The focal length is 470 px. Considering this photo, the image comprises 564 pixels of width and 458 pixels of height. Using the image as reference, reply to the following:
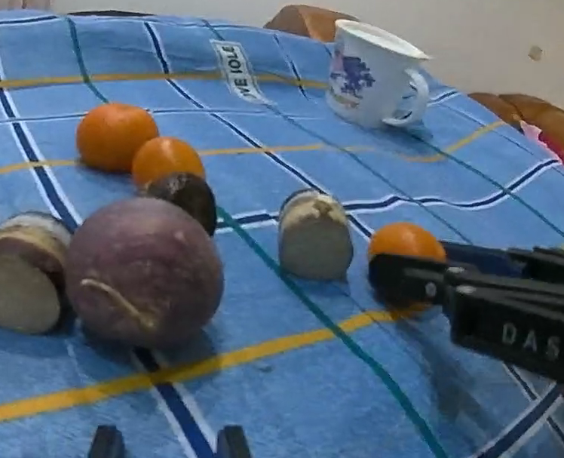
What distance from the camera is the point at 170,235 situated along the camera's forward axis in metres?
0.128

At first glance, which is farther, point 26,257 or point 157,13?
point 157,13

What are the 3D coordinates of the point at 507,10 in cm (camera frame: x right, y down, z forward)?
(150.8, -143.6, 247.5)

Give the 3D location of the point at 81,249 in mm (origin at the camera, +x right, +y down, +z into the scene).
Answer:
(-57, 5, 124)

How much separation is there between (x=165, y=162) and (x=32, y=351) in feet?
0.375

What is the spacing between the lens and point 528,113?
8.226 feet

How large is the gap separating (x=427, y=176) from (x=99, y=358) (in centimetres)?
32.8

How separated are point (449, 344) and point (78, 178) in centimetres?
20.3

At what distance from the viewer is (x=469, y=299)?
0.444 feet

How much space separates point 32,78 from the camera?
1.117 feet

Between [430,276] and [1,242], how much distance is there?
0.157 m

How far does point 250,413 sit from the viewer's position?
0.135 metres

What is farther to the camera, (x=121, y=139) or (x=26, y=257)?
(x=121, y=139)

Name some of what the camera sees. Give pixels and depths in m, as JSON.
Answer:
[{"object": "blue checked tablecloth", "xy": [333, 426], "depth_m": 0.140}, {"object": "big purple round fruit", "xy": [143, 271], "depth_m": 0.121}]

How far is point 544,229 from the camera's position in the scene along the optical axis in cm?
36.9

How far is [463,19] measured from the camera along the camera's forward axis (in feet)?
8.170

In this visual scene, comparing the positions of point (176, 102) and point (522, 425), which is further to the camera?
point (176, 102)

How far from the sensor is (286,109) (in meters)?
0.442
